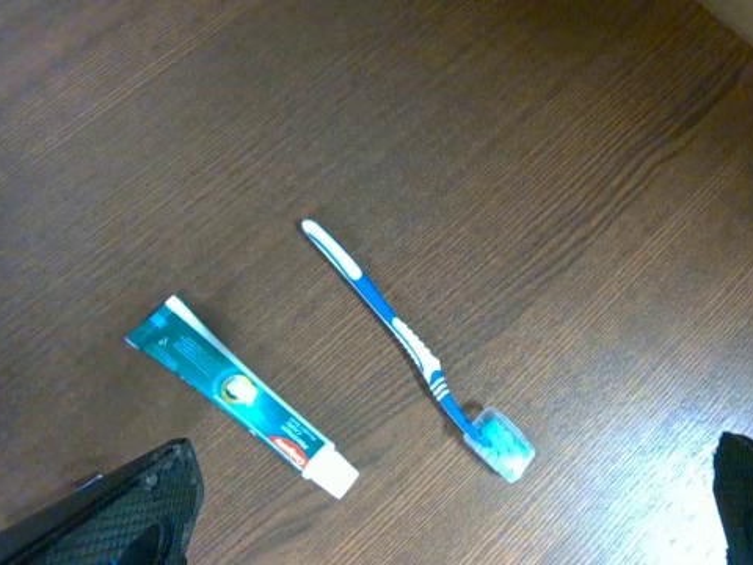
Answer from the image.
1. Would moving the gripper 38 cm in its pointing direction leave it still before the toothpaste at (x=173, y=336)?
No
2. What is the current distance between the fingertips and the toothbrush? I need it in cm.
Roughly 18.5 cm
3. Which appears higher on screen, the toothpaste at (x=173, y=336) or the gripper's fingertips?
The toothpaste at (x=173, y=336)
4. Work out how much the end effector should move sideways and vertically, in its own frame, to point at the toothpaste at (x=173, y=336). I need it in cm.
Left 14.8 cm, down 7.1 cm
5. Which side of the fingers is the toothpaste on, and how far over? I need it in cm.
Left 14.8 cm
